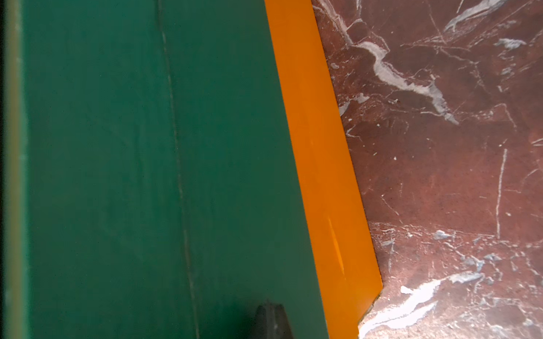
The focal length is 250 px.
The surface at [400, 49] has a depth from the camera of 23 cm.
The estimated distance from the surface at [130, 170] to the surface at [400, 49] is 24 cm.
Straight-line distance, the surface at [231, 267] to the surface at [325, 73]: 22 cm.
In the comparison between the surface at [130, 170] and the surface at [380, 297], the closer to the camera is the surface at [130, 170].
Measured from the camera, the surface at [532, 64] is 18 cm away.
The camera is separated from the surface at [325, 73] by 25 cm.
